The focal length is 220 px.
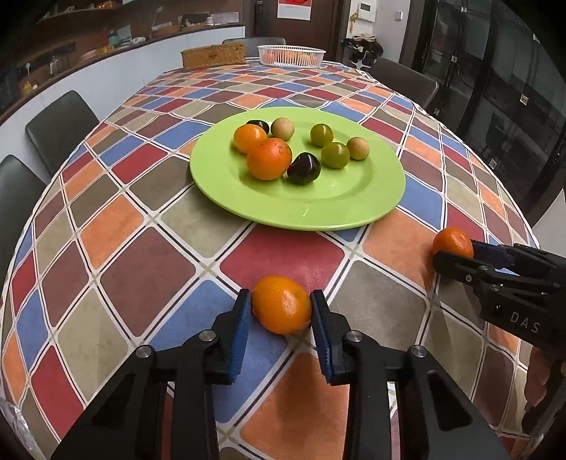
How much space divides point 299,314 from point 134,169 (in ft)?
0.809

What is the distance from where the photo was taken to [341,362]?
0.066 metres

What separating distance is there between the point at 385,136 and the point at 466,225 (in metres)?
0.181

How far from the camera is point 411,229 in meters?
0.174

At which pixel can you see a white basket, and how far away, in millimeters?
(291, 56), 577 millimeters

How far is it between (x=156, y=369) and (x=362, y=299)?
12.5 cm

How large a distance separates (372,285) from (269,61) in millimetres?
843

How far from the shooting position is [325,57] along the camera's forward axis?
1.662 meters

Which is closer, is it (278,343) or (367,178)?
(278,343)

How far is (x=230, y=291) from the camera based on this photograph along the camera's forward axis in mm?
135

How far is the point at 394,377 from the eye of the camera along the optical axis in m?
0.061

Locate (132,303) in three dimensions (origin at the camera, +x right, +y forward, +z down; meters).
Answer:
(-0.105, 0.123, 0.044)

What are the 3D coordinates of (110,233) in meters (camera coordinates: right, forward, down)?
(-0.157, 0.156, -0.007)

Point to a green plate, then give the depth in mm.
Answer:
(318,209), 160 mm

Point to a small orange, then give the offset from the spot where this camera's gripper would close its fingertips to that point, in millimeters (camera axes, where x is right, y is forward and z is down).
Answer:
(281, 305), offset (1, -26, -3)

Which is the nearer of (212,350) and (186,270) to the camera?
(212,350)

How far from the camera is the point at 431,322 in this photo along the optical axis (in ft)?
0.407

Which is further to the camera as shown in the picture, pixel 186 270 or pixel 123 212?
pixel 123 212

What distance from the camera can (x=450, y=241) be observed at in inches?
5.18

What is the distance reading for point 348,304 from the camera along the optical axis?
0.133 metres

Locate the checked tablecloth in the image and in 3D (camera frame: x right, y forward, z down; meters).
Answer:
[149,269], at (-0.097, 0.139, 0.021)

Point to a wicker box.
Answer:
[214,56]
